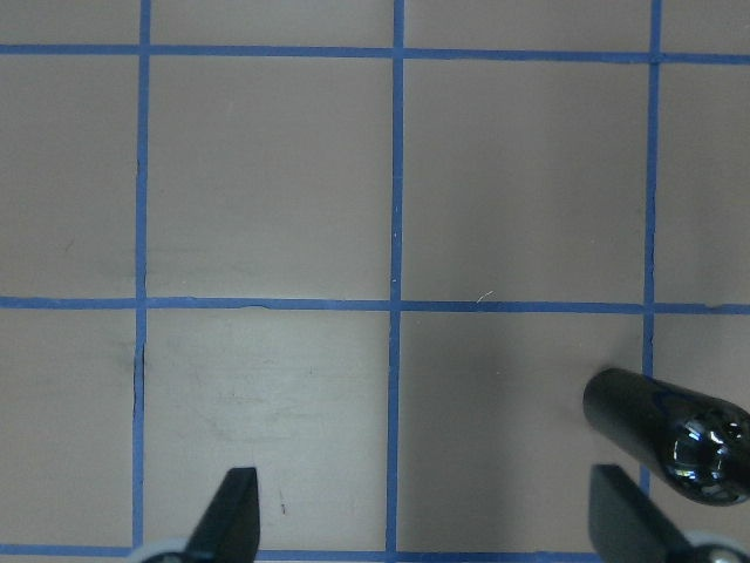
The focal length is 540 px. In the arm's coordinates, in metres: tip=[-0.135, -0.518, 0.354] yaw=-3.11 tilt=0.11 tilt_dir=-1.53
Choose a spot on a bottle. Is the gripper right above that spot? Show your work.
Bottle: pixel (688, 434)
Going straight down, the gripper lands at: (392, 347)
Gap right in the image ≈ 0.192 m
Gap up in the image ≈ -0.042 m
Image right, in the arm's axes = (cos(yaw), sin(yaw)) = (cos(-3.11), sin(-3.11)) = (-1.000, -0.032)
Image up, in the arm's axes = (-sin(yaw), cos(yaw)) = (0.032, -1.000)
Move = gap right · image right + gap up · image up = 0.192 · (-1.000, -0.032) + (-0.042) · (0.032, -1.000) = (-0.193, 0.036) m
Goal = tip + move = (-0.135, -0.518) + (-0.193, 0.036) = (-0.328, -0.482) m
Distance to move = √((-0.193)² + 0.036²) = 0.196 m
Lined up (within 0.02 m)? 0.196 ≥ 0.02, so no
